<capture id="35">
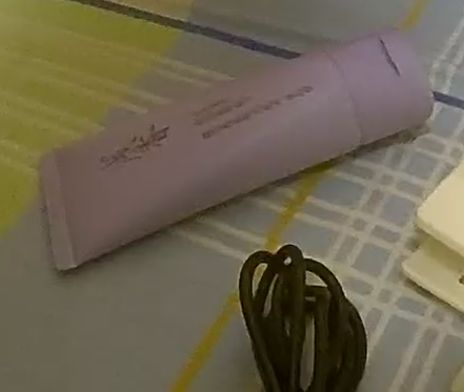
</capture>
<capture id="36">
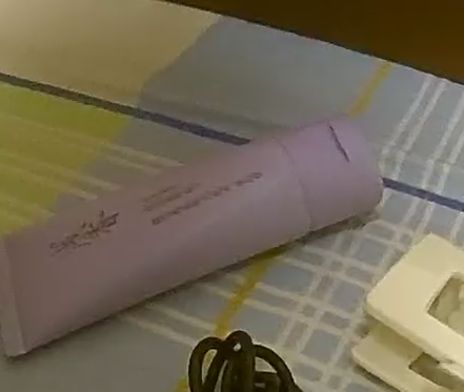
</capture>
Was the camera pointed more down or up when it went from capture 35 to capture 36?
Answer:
Up.
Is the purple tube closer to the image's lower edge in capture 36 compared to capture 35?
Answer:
Yes.
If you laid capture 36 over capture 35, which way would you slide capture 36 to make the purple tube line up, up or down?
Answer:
Up.
